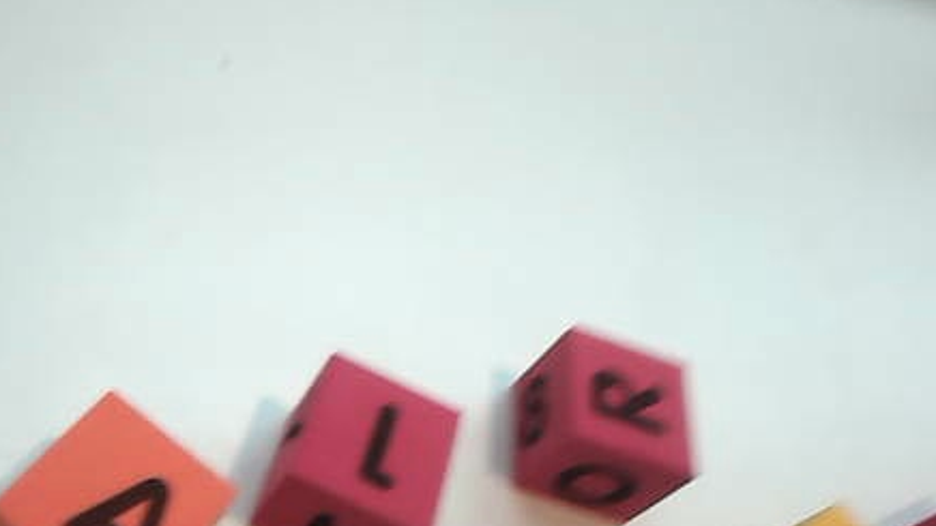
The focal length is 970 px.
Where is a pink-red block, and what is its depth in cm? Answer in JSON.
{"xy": [604, 445], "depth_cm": 35.2}
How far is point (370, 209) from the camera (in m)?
0.453
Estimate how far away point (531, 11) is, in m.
0.597
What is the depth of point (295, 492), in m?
0.312
